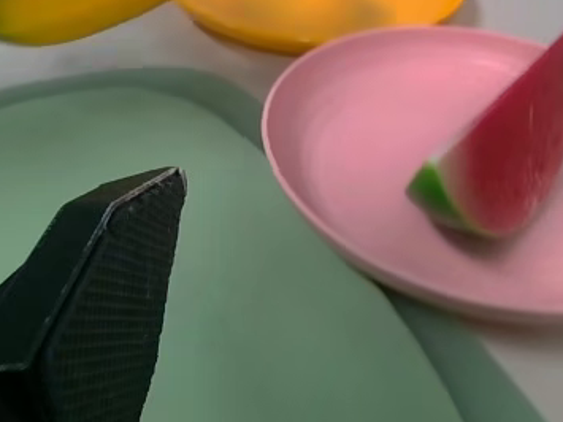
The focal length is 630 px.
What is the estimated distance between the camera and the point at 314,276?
0.231 meters

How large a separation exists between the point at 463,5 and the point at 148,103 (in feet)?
0.744

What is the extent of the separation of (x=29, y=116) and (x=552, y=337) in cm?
24.3

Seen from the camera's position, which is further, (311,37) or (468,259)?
(311,37)

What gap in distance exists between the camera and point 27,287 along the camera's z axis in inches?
2.70

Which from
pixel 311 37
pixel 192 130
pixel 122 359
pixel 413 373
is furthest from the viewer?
pixel 311 37

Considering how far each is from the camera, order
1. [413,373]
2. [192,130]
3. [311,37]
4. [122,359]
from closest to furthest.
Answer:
[122,359] → [413,373] → [192,130] → [311,37]

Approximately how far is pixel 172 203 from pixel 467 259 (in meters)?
0.160

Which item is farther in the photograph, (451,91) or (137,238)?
(451,91)

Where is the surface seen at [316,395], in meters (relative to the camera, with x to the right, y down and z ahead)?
(0.011, 0.057, 0.200)

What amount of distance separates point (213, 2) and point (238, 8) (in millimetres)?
17

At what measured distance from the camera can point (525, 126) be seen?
0.803ft

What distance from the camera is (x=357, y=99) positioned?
30.8 centimetres

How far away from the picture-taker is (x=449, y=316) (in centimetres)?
22.1

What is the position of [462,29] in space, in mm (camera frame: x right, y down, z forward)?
(103, -103, 341)

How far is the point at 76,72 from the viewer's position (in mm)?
332

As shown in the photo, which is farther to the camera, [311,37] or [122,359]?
[311,37]

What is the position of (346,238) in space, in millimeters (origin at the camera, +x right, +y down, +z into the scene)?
(25, 10, 240)

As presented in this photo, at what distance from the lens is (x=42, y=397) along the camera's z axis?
0.207 ft

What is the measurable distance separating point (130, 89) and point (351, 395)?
19.1cm

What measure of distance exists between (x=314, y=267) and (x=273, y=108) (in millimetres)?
73

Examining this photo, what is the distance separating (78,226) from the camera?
7.6cm

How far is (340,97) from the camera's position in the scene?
1.004ft
